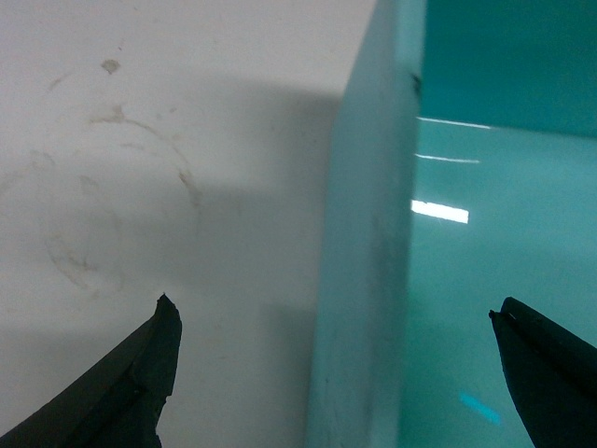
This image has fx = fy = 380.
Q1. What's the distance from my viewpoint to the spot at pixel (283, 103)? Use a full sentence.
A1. From the viewpoint of this photo, the spot at pixel (283, 103) is 152 mm away.

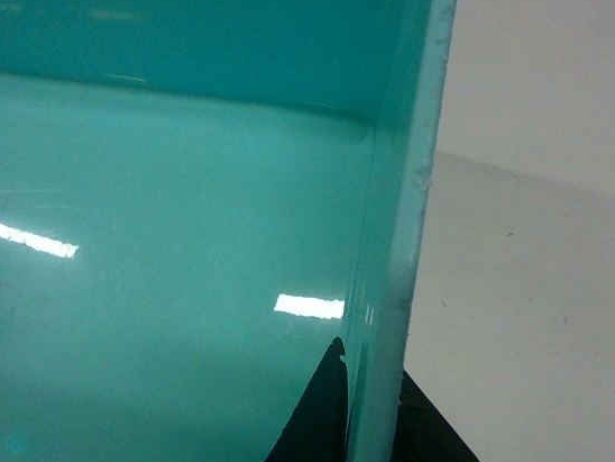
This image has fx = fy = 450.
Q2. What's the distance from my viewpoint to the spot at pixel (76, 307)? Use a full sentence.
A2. From the viewpoint of this photo, the spot at pixel (76, 307) is 170 mm away.

